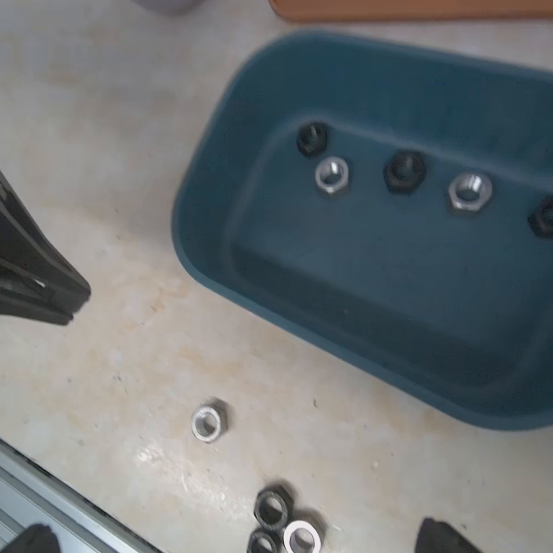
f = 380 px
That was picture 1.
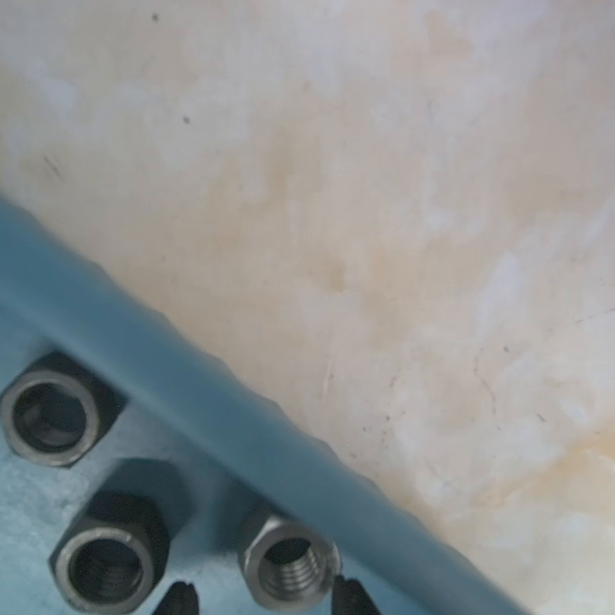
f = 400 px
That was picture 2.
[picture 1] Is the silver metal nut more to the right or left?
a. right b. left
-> a
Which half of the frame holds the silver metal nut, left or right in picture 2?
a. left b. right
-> a
